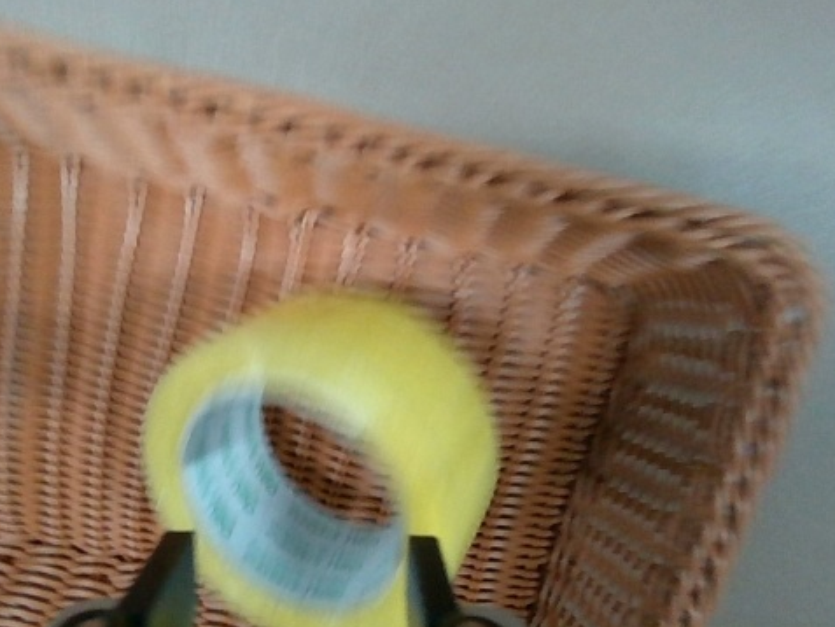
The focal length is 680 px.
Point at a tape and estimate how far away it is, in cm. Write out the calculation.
Pixel: (357, 363)
Opposite edges: (178, 360), (463, 557)
Size in pixels = √((463 - 178)² + (557 - 360)²) = 346 px
Real size ≈ 11.2 cm
Distance = focal length × real size / size in pixels = 680 × 11.2 / 346 = 22.0 cm
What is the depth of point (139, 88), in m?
0.203
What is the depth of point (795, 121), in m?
0.259
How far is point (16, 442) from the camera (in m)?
0.298
